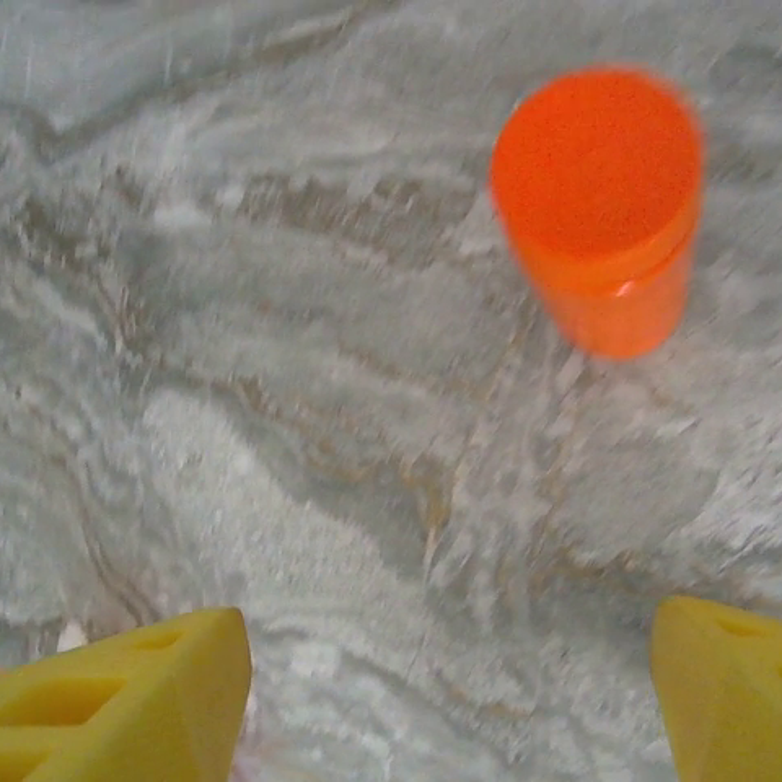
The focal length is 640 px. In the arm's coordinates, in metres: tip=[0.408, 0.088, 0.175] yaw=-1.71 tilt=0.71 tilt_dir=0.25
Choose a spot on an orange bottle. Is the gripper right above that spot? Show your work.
Orange bottle: at (597, 163)
Where the gripper would land: (581, 564)
Gap right in the image ≈ 0.023 m
Gap up in the image ≈ 0.099 m
Image right, in the arm's axes = (cos(yaw), sin(yaw)) = (cos(-1.71), sin(-1.71)) = (-0.139, -0.990)
Image up, in the arm's axes = (-sin(yaw), cos(yaw)) = (0.990, -0.139)
Move = gap right × image right + gap up × image up = 0.023 × (-0.139, -0.990) + 0.099 × (0.990, -0.139) = (0.095, -0.037) m
Goal = tip + move = (0.408, 0.088) + (0.095, -0.037) = (0.503, 0.051) m
Length of the move = √(0.095² + (-0.037)²) = 0.102 m
Lined up (within 0.02 m)? 0.102 ≥ 0.02, so no
